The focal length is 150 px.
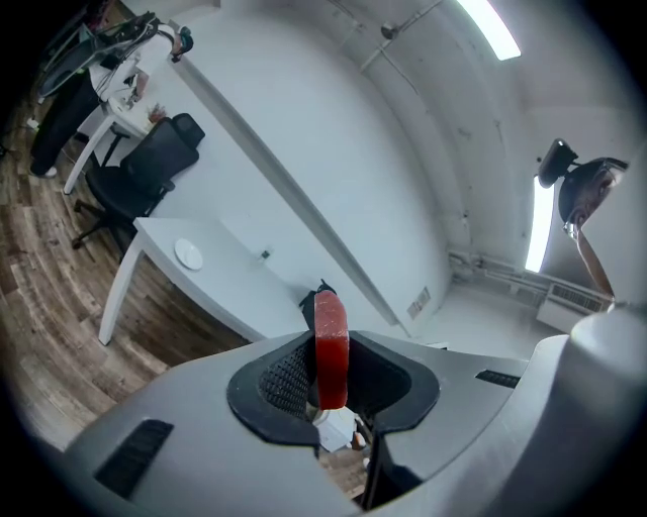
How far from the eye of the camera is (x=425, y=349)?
0.221ft

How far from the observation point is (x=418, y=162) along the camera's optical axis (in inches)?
62.84

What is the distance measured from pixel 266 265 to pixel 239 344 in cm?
80.8

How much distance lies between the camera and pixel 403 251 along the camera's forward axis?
5.900 ft

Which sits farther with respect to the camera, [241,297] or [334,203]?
[334,203]

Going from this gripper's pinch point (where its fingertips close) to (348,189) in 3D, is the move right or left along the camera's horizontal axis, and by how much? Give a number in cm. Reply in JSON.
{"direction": "right", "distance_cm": 18.7}

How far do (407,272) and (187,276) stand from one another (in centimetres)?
216.4

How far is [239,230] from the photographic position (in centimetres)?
122.5

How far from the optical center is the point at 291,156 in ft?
3.661

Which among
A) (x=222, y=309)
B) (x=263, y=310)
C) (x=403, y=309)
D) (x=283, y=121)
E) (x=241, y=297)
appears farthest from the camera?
(x=403, y=309)

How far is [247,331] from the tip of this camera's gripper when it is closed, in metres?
0.495

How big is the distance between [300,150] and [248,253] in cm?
97.9

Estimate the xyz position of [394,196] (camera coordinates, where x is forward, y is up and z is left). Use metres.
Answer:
(1.569, 0.683, -0.754)

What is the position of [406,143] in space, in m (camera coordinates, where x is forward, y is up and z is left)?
(1.482, 1.379, -0.963)

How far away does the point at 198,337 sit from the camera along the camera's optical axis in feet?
2.918

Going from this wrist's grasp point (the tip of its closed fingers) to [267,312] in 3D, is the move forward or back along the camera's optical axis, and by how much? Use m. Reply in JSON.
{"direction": "forward", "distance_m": 0.550}

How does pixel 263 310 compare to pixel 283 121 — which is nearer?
pixel 263 310

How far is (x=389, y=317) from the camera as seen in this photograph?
7.143ft

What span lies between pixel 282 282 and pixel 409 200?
5.665 ft

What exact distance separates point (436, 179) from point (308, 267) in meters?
1.947

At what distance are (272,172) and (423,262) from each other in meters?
2.194

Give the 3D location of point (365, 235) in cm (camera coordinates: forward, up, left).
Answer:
(153.5, 21.9, -39.0)

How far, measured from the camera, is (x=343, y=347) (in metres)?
0.087

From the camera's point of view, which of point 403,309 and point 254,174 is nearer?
point 254,174

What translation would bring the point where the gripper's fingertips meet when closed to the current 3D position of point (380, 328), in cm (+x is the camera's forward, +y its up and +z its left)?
(205.4, -105.7, -81.2)

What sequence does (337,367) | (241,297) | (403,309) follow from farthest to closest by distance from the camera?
(403,309)
(241,297)
(337,367)

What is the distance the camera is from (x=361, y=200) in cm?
143.2
